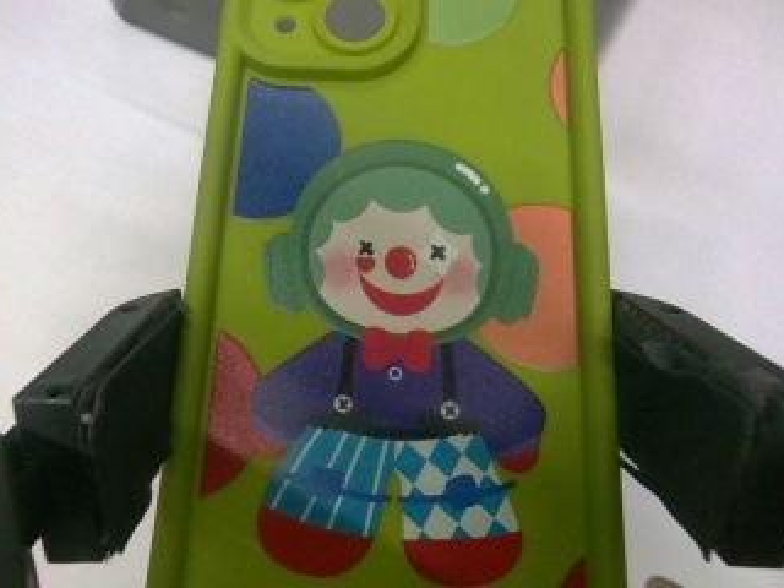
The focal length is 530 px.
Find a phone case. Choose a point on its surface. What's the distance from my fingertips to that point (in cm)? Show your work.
Where the fingertips would meet: at (376, 334), depth ≈ 11.2 cm
Phone case: at (395, 459), depth ≈ 7.9 cm
Ahead = object depth − fingertip depth = 7.9 − 11.2 = -3.3 cm
Right of the fingertips ≈ 0.0 cm
Down from the fingertips ≈ 1.6 cm
Total distance = √(ahead² + right² + down²) = √((-3.3)² + 0.0² + 1.6²) = 3.7 cm
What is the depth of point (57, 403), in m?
0.061
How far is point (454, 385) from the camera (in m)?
0.081
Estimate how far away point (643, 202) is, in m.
0.216
